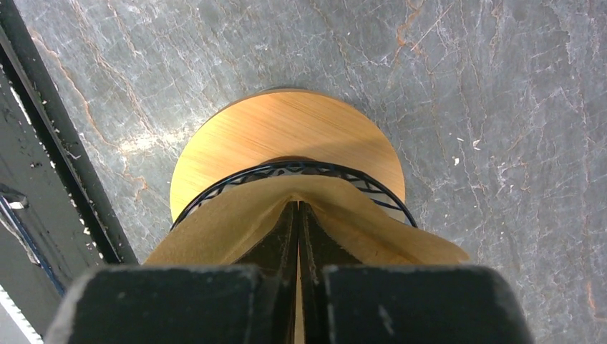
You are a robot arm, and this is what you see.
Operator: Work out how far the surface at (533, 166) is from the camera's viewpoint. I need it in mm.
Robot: approx. 322 millimeters
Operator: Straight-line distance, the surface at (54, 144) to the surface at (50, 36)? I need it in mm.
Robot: approx. 95 millimeters
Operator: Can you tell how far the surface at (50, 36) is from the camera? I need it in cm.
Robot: approx. 24.3 centimeters
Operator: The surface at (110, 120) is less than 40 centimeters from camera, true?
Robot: yes
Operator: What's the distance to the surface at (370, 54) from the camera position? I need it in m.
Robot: approx. 0.266 meters
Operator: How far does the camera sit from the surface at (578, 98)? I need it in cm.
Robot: approx. 29.5 centimeters
